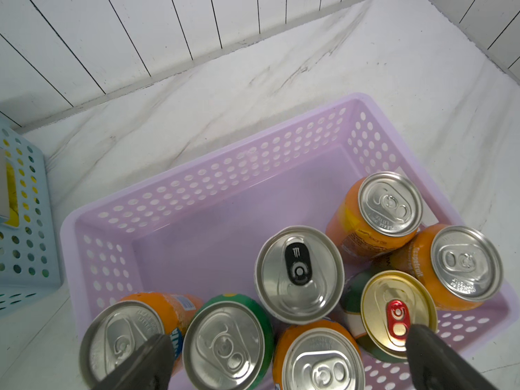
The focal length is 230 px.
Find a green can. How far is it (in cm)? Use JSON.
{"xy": [228, 342], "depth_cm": 15.4}
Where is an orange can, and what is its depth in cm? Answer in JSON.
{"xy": [450, 256], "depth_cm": 17.6}
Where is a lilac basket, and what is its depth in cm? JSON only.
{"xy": [177, 233], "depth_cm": 28.3}
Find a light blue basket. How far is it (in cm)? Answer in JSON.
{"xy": [22, 275], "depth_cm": 22.2}
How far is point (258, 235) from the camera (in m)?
0.285
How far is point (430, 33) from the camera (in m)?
0.412
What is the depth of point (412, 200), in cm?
19.1
